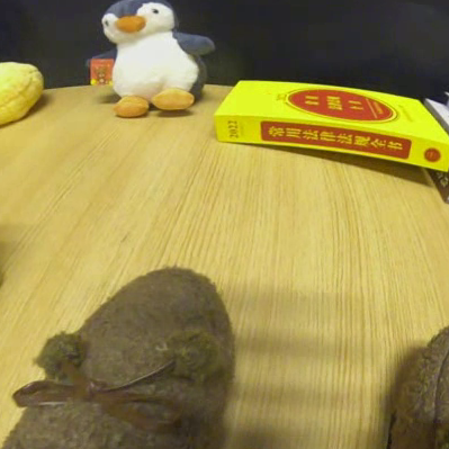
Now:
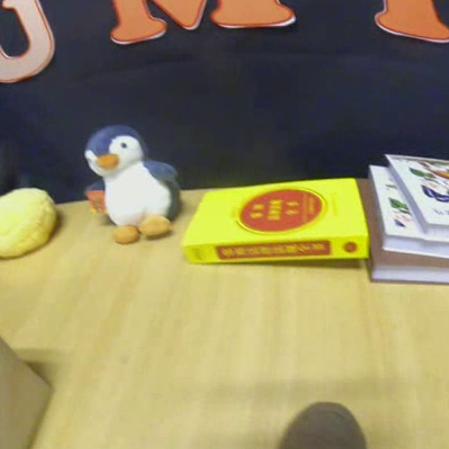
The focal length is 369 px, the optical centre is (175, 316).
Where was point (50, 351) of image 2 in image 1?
[6, 226]
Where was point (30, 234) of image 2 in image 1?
[7, 103]
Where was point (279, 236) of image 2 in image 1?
[348, 124]
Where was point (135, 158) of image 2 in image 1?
[164, 26]
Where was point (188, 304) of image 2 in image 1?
[220, 183]
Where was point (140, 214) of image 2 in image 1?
[156, 85]
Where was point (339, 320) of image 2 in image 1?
[423, 232]
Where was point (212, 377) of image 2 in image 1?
[265, 277]
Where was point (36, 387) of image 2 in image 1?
out of view
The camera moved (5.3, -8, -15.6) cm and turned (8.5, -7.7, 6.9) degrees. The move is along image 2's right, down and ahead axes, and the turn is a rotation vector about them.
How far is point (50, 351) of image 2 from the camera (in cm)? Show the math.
Match in image 1: (6, 226)
Lens distortion: too large to triangulate
Depth by eye ~ 48.3 cm
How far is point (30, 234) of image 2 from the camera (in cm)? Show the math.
Match in image 1: (7, 103)
Lens distortion: too large to triangulate
Depth by eye ~ 64.4 cm
